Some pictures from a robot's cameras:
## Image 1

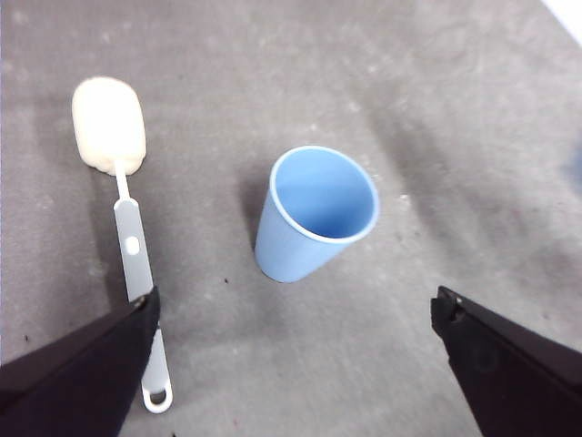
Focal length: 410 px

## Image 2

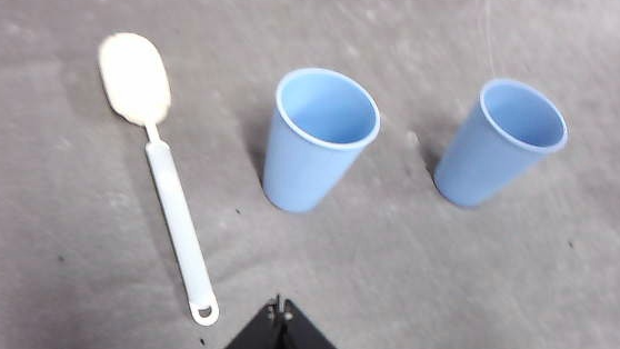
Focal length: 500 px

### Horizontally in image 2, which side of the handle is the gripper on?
right

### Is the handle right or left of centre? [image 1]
left

